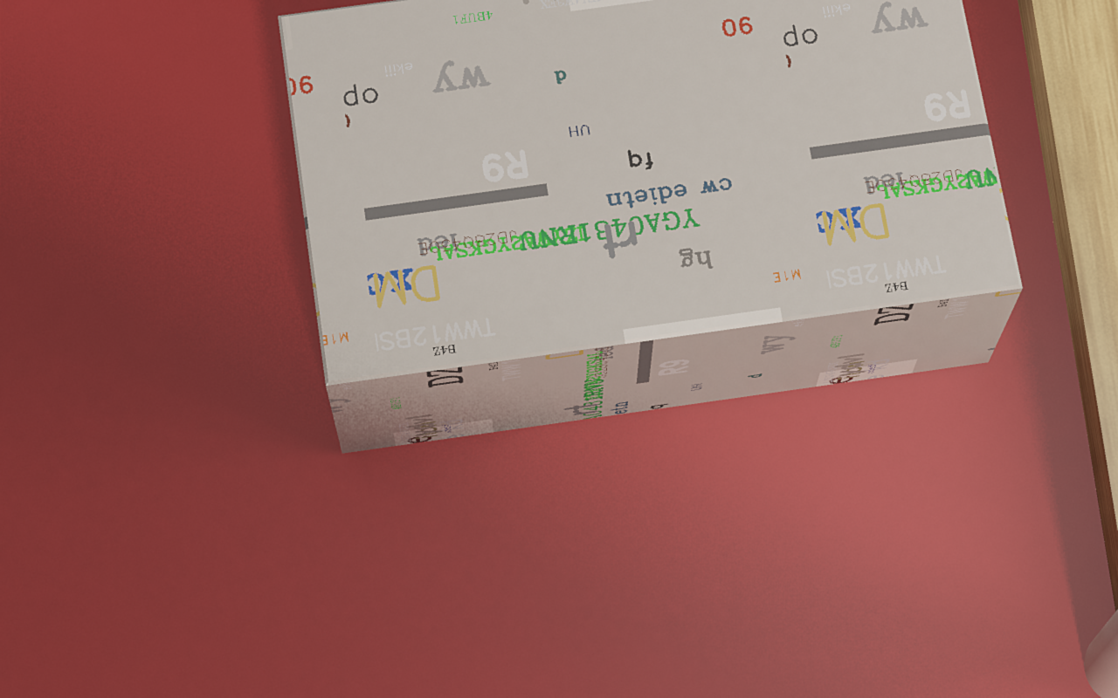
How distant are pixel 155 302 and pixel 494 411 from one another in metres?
0.098

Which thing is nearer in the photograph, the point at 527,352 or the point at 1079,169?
the point at 527,352

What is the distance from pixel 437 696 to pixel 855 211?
0.160 metres

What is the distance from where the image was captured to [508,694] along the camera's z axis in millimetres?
731

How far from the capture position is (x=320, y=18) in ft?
2.376

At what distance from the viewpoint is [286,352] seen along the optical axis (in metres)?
0.759

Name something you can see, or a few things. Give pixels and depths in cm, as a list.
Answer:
- box (638,204): 70.9 cm

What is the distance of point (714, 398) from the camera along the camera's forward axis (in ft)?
2.468

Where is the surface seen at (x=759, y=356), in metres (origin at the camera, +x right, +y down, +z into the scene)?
(0.050, 0.002, 0.724)

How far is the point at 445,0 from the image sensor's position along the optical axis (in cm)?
72.6

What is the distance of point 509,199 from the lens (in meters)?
0.709

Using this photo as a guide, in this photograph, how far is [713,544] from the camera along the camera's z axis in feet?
2.438

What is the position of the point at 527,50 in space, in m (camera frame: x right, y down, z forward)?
(-0.008, -0.074, 0.722)

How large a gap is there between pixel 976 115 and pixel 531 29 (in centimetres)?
11.2

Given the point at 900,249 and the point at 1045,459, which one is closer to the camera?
the point at 900,249

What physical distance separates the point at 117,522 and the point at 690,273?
0.163 metres

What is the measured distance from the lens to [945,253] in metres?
0.705
